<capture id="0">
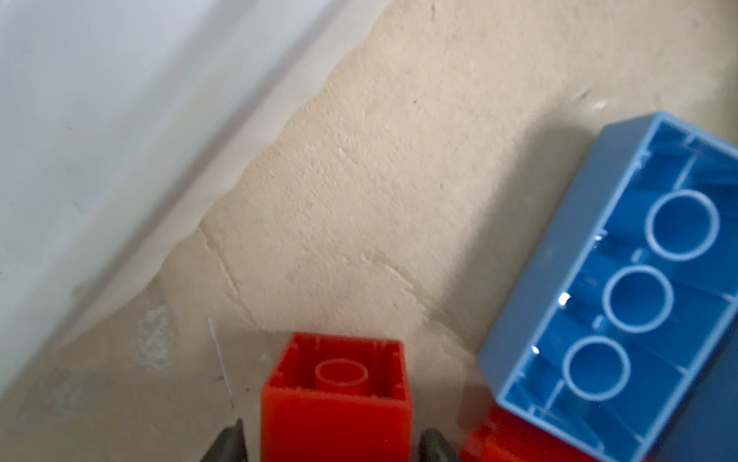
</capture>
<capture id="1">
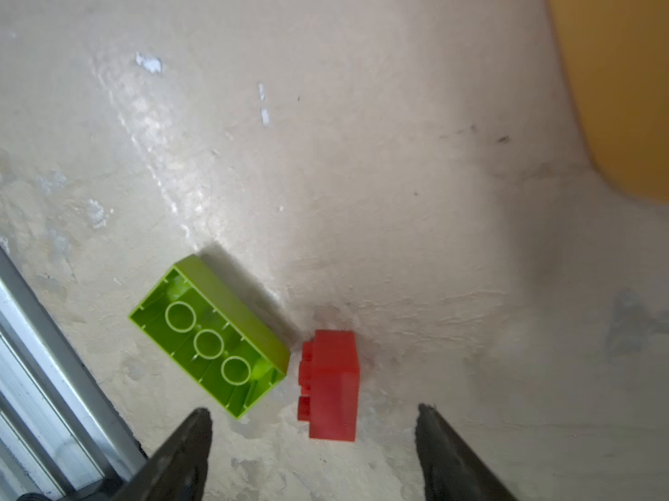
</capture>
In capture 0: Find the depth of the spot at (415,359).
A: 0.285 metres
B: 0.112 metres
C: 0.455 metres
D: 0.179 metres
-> B: 0.112 metres
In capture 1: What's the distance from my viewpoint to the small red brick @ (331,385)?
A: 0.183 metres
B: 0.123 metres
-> B: 0.123 metres
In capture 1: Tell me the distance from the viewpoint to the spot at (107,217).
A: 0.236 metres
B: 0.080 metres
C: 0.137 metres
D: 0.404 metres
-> C: 0.137 metres
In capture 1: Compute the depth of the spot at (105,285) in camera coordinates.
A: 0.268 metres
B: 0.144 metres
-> B: 0.144 metres
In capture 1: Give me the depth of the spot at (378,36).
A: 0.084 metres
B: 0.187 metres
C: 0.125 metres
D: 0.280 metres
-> C: 0.125 metres
